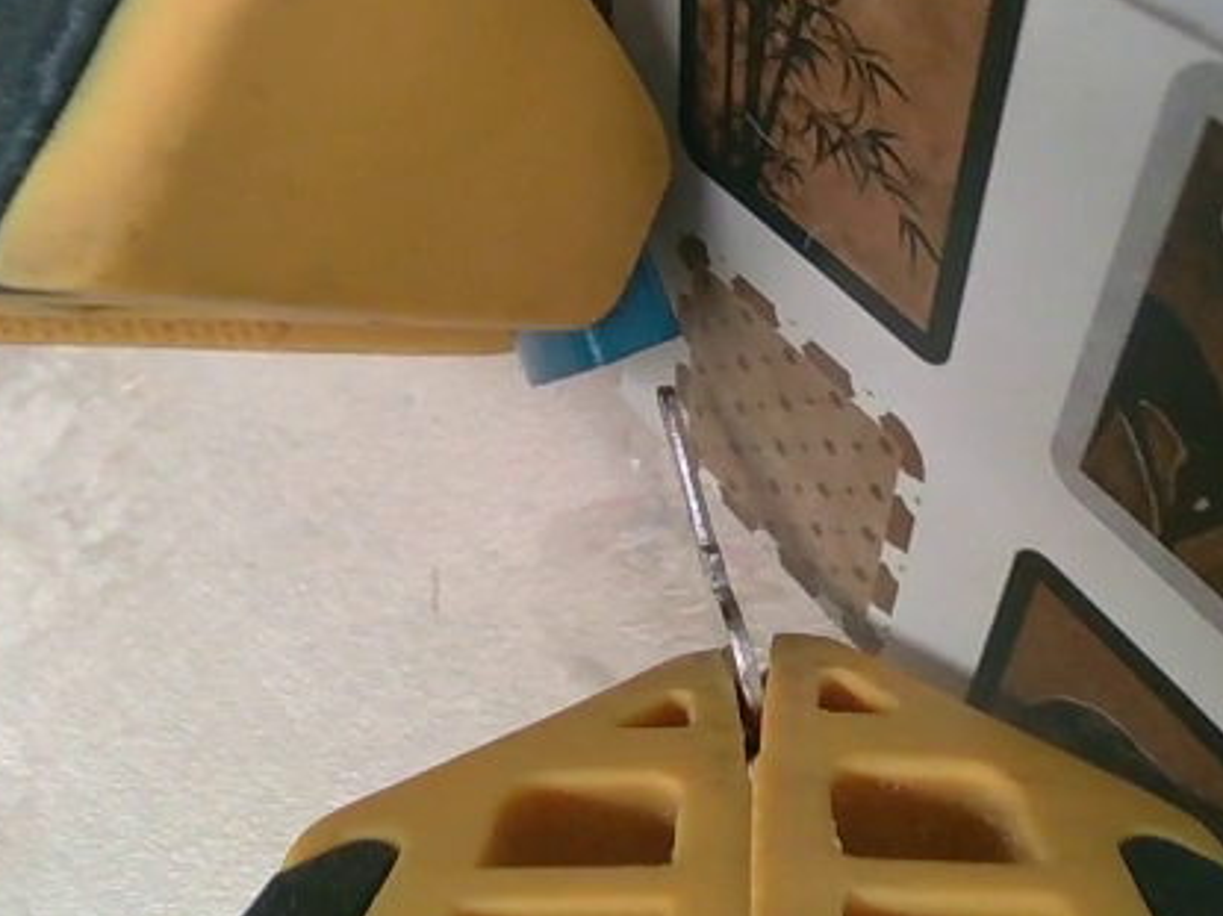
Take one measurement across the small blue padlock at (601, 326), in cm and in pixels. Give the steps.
Actual span ≈ 1.4 cm
Edges: (521, 367), (666, 294)
Span in pixels = √((666 − 521)² + (367 − 294)²) = 162 px
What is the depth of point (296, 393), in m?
0.207
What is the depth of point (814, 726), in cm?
7.8
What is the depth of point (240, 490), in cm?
19.9
